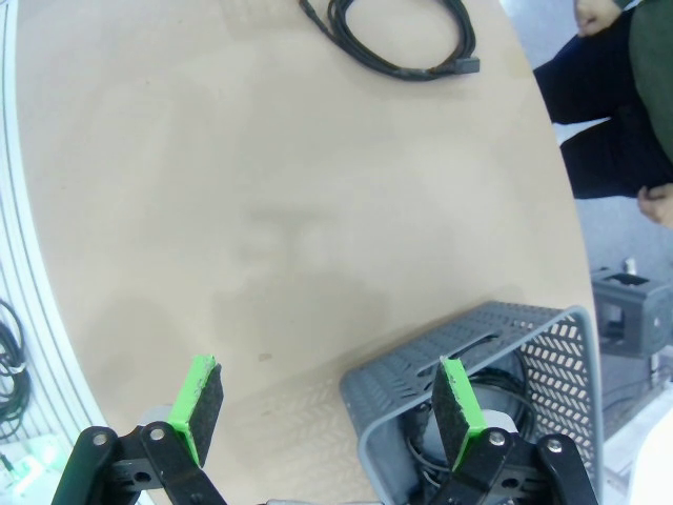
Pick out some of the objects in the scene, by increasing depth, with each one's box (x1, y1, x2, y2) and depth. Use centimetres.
1. gray plastic basket: [341, 302, 603, 505], 32.4 cm
2. black coiled cable: [299, 0, 480, 81], 34.8 cm
3. black coiled cable: [404, 335, 537, 503], 38.3 cm
4. gray plastic stool: [592, 269, 673, 358], 108.6 cm

